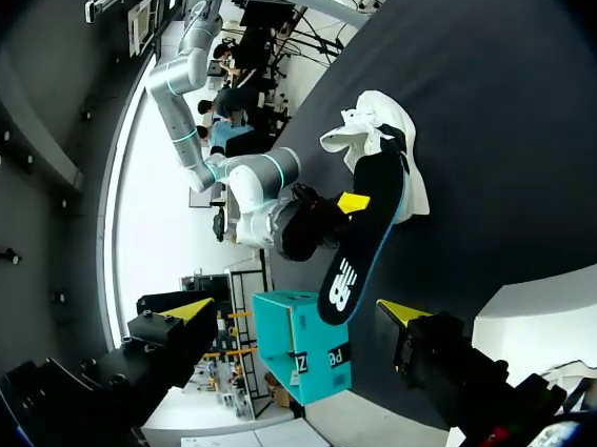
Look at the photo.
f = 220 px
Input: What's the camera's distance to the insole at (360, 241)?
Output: 9.8 in.
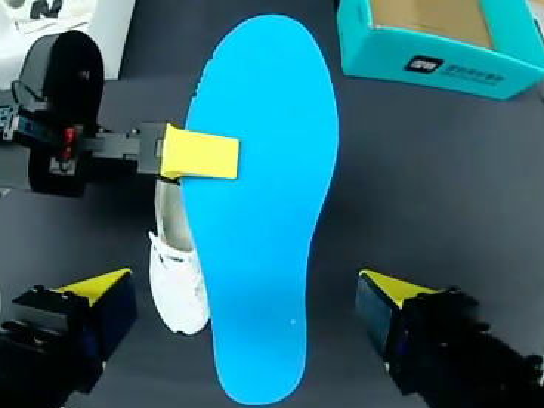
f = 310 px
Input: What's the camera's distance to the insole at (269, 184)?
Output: 6.6 in.
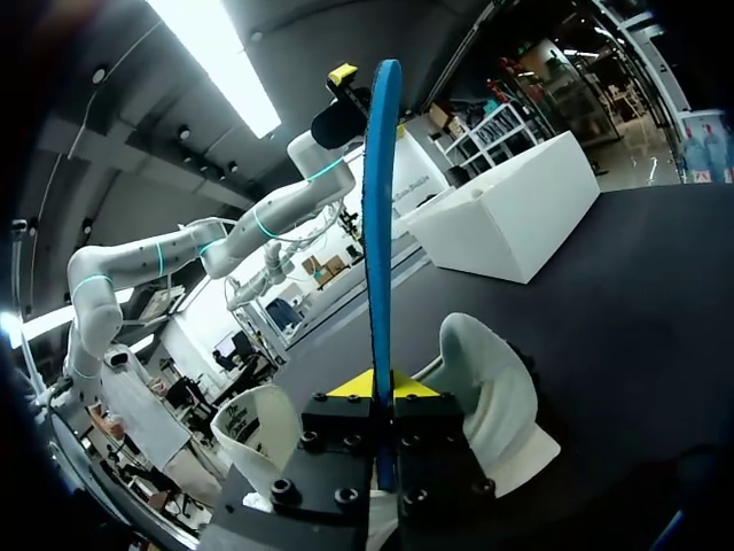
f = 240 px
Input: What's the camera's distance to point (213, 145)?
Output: 90.1 in.
